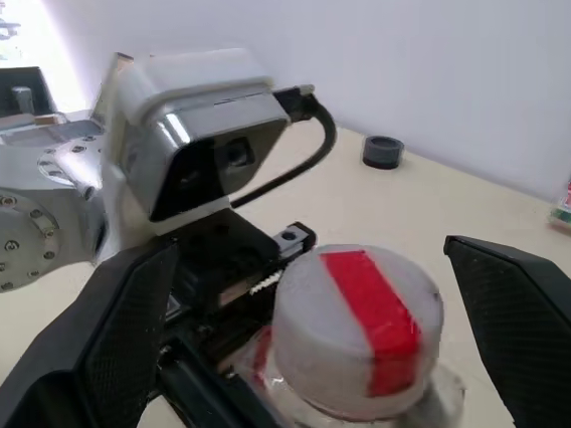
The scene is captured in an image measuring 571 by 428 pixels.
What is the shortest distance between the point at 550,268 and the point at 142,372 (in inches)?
3.15

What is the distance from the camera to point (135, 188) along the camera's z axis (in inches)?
4.95

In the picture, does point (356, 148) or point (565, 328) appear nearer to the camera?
point (565, 328)

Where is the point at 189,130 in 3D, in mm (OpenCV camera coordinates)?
(-25, -22, 104)

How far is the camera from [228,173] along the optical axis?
133 mm

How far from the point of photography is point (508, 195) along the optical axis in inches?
23.56

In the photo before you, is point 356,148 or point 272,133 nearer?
point 272,133

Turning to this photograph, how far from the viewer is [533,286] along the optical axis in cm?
7.2

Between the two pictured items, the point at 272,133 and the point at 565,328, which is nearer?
the point at 565,328

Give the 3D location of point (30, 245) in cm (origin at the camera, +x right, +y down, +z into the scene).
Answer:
(-11.9, 1.5, 18.0)

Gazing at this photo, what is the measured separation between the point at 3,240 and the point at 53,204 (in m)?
0.026

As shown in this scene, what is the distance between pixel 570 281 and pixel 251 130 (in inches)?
3.34

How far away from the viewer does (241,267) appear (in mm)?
148

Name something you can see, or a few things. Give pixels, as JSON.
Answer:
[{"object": "cap", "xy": [360, 308]}]

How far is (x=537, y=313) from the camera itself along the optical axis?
0.070 m

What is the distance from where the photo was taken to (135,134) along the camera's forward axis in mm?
111

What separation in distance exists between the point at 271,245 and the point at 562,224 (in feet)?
1.722

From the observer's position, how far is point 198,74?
0.111m
